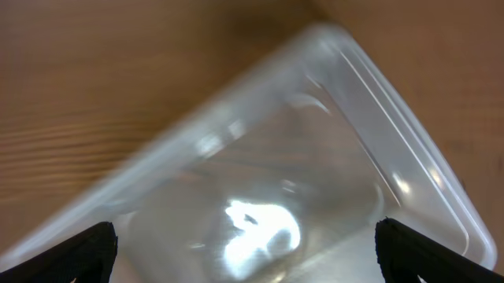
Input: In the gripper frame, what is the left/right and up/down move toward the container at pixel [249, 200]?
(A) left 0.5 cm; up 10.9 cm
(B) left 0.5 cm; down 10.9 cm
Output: (B) left 0.5 cm; down 10.9 cm
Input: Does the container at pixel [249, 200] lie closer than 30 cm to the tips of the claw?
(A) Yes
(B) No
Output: (A) Yes
